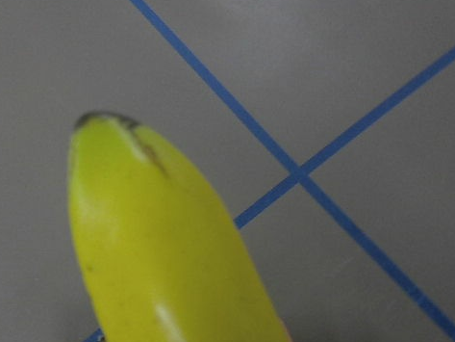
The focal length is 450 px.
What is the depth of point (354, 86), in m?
0.372
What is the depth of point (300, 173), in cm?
36.4
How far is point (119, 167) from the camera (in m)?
0.114
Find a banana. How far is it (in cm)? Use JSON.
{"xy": [189, 320], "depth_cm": 10.5}
